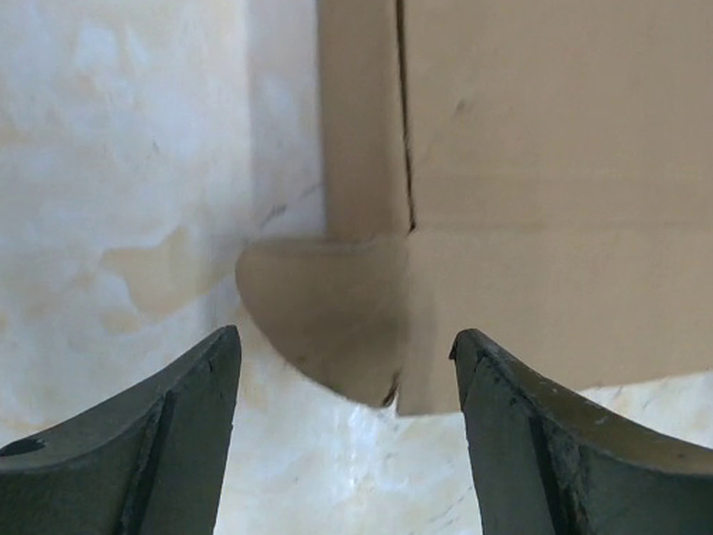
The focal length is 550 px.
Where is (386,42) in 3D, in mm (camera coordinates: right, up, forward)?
(8, 63, 155)

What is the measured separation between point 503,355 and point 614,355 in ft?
0.30

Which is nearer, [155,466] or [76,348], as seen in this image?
[155,466]

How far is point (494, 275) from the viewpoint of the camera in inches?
6.41

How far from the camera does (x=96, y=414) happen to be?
88 mm

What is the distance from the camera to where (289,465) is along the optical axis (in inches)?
8.27

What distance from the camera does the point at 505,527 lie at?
0.10 meters

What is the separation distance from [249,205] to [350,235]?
0.05 metres

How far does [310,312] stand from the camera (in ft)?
0.49

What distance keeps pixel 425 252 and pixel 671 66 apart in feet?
0.41

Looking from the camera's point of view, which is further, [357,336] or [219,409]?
[357,336]

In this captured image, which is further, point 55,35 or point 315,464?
point 315,464

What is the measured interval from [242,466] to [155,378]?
11.0 cm

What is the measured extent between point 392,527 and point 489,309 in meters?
0.12

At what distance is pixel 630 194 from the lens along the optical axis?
0.19 m

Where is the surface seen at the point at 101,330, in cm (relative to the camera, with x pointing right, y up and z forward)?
(-8.7, -2.2, 18.5)

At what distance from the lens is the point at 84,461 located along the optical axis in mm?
65

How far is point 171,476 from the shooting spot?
0.09m

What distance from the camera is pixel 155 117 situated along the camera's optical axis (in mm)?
192

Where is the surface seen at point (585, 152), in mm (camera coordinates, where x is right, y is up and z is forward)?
(75, 37, 179)

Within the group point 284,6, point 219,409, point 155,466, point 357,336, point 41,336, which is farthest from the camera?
point 284,6

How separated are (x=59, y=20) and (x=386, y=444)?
0.20 m

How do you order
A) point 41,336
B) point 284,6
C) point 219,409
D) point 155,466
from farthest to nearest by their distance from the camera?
1. point 284,6
2. point 41,336
3. point 219,409
4. point 155,466
